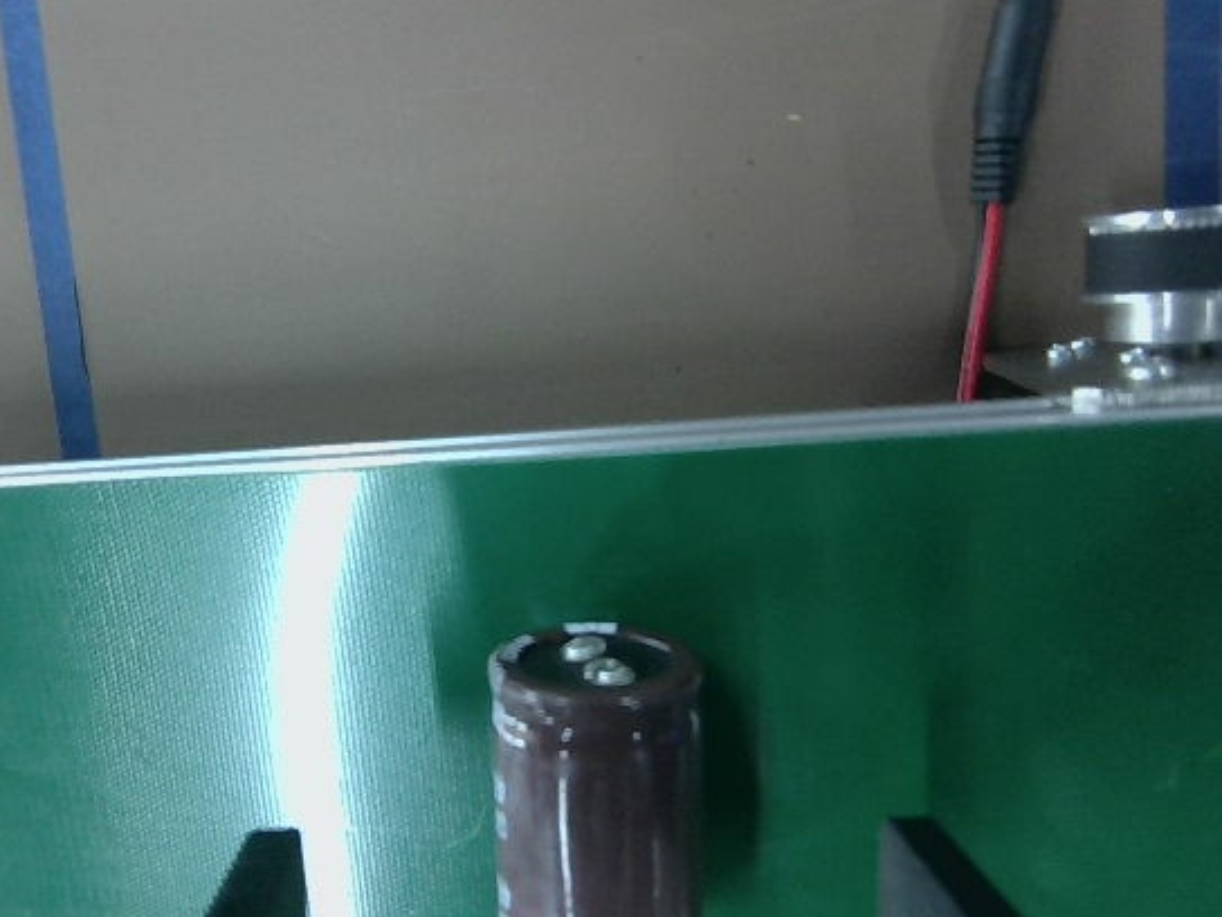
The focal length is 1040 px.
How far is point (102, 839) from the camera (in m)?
0.196
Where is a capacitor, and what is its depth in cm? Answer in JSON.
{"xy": [598, 830], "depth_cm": 14.8}
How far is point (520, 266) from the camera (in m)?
0.226
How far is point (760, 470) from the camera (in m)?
0.160
